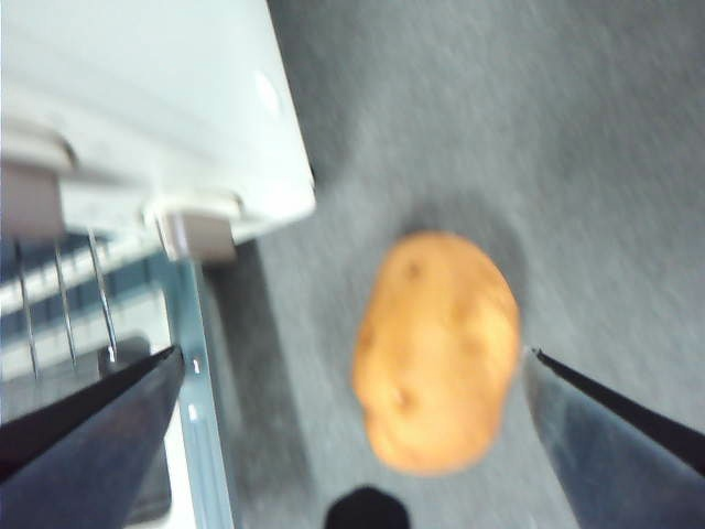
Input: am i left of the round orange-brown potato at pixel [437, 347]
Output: yes
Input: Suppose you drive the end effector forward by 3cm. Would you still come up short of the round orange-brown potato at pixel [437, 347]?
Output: yes
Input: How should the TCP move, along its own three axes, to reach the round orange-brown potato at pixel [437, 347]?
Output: right: 2.8cm, down: 2.3cm and forward: 4.4cm
